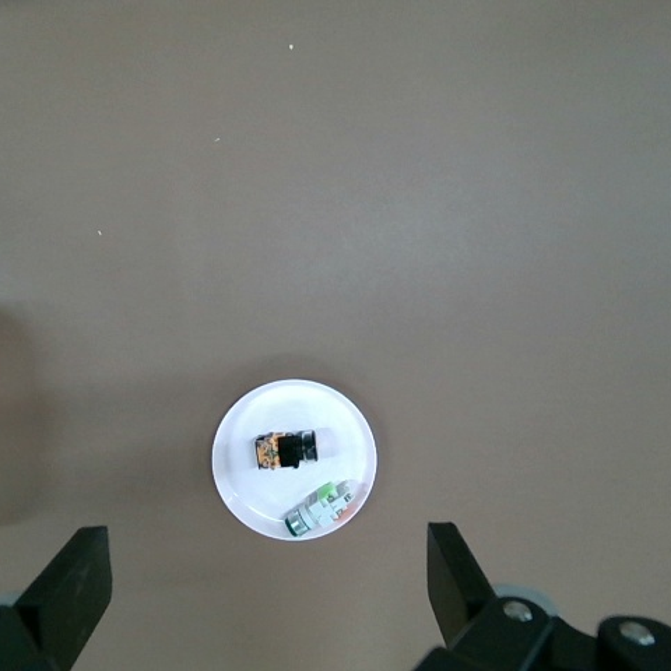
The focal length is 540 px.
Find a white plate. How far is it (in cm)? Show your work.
Position in the image: (259, 495)
Endpoints: (213, 460), (376, 460)
Apparent size = 376 - 213 = 163 px
True size: about 18.4 cm
Distance from the camera = focal length * true size / apparent size = 540 * 18.4 / 163 = 61.0 cm
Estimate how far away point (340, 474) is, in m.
0.620
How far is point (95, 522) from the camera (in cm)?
62.9
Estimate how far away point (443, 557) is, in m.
0.129
